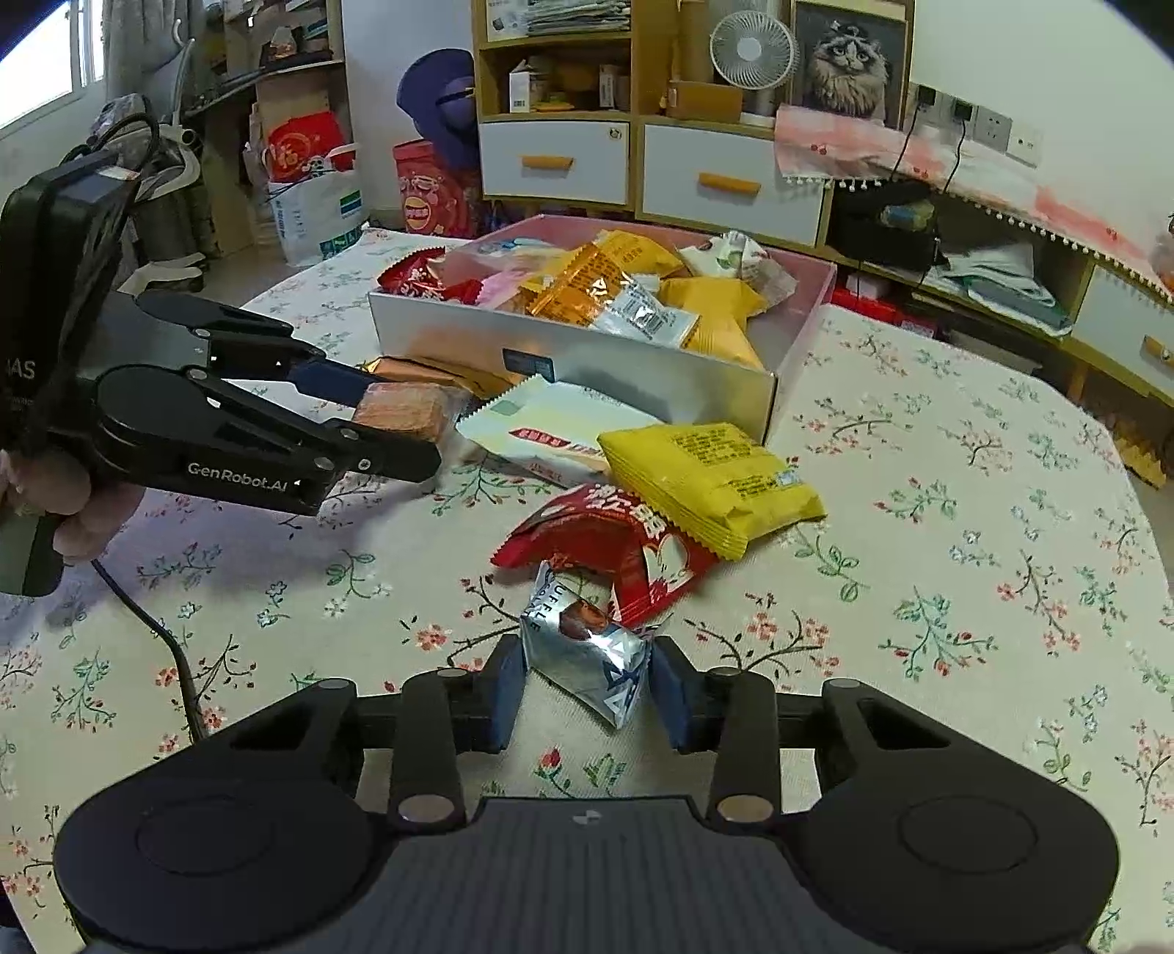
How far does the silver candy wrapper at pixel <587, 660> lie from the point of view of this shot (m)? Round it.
0.14
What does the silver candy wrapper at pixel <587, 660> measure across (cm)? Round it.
4
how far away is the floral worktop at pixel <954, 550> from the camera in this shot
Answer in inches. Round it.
8
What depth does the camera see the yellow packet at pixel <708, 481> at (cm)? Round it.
17
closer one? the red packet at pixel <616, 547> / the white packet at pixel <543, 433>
red packet
